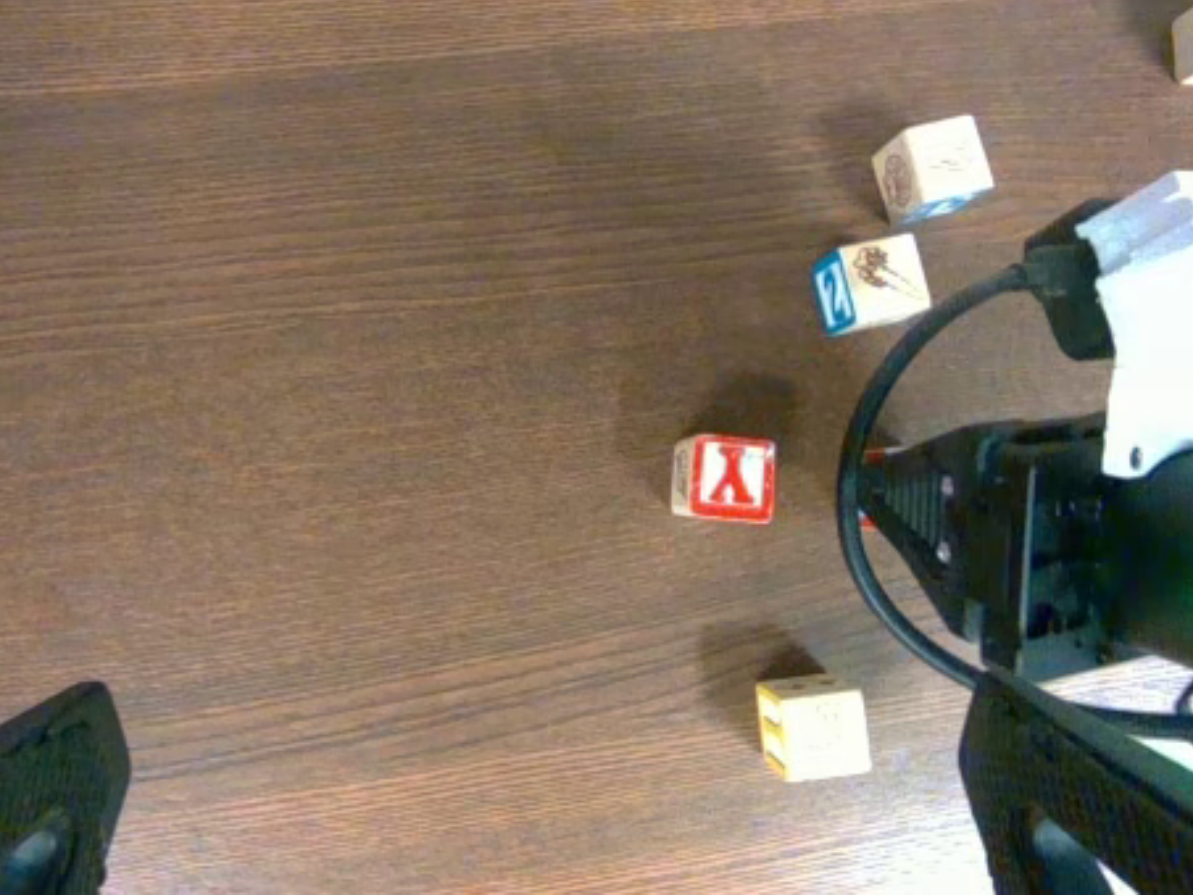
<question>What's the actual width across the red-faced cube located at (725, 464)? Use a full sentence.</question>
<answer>The red-faced cube located at (725, 464) is roughly 4 cm across.</answer>
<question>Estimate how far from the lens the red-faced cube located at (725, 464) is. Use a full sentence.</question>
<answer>The red-faced cube located at (725, 464) appears at a camera distance of 31 cm.</answer>
